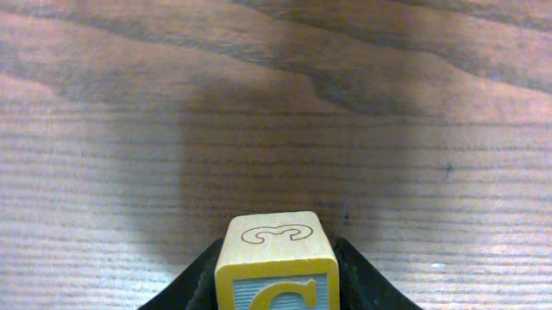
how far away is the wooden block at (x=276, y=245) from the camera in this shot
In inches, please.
Approx. 2.9 in
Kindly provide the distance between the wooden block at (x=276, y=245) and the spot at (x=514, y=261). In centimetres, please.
Approx. 9.2 cm
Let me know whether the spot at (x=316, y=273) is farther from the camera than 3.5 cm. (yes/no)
Yes
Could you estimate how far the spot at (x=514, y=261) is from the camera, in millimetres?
Approx. 101 mm
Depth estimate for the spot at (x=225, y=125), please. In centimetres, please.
Approx. 9.0 cm
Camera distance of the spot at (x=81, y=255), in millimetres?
Approx. 95 mm
